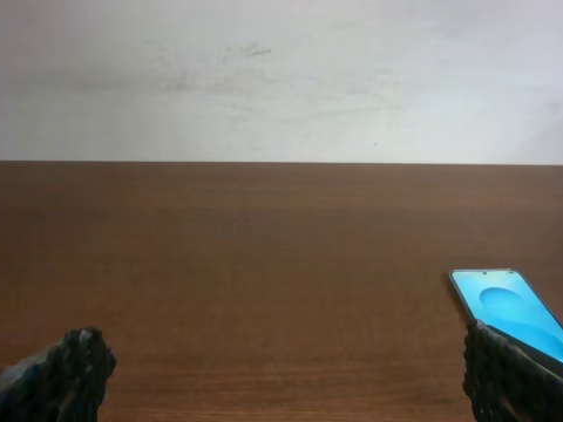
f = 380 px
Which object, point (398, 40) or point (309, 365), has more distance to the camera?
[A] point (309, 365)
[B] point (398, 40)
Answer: B
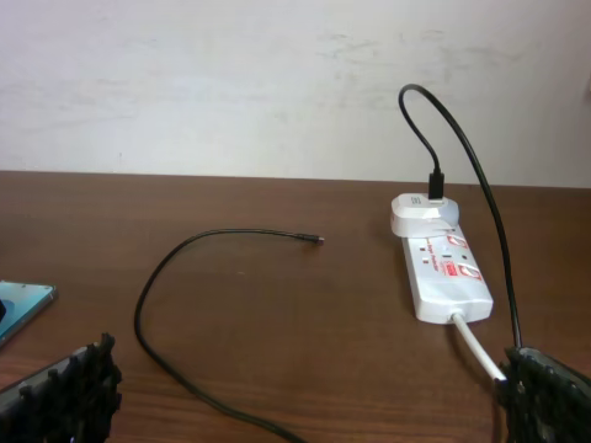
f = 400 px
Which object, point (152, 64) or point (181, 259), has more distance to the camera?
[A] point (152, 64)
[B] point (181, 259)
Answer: A
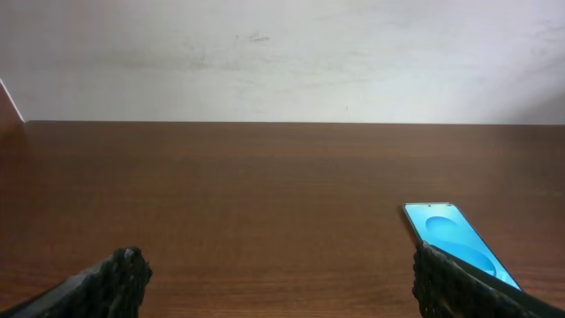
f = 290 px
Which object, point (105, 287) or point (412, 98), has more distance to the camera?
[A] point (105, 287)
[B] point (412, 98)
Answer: B
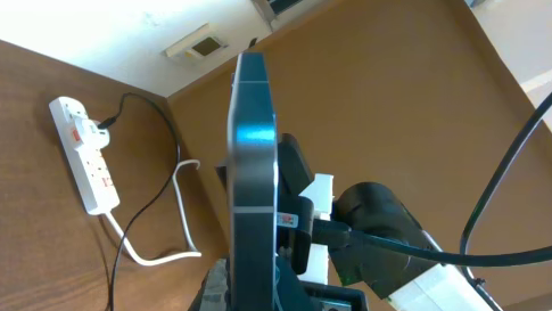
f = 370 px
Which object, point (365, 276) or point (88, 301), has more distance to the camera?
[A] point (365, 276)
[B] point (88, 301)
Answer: B
